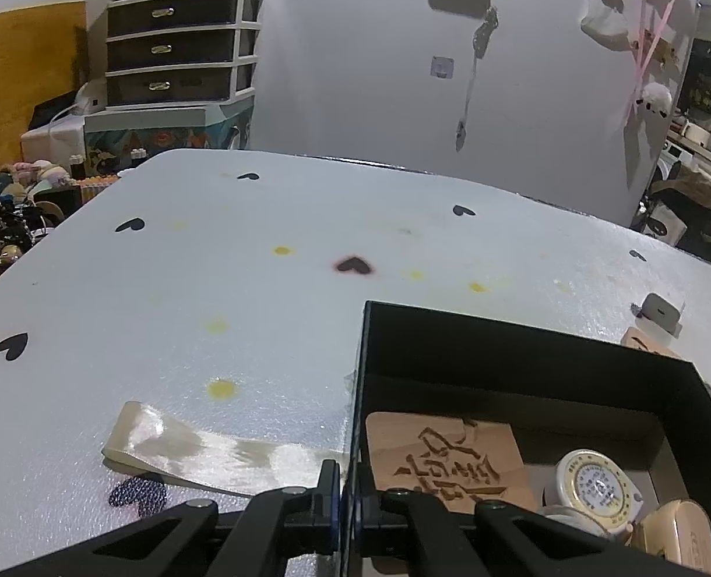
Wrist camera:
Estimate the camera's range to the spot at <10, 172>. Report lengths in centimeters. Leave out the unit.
75.1
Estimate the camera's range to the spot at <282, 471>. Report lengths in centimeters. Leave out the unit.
18.6
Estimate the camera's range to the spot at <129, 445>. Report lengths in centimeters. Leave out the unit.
17.4
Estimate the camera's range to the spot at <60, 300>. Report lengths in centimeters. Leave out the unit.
27.3
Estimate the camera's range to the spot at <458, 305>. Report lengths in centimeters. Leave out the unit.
32.5
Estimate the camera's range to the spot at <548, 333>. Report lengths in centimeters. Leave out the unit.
19.5
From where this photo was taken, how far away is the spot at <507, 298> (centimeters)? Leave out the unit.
34.5
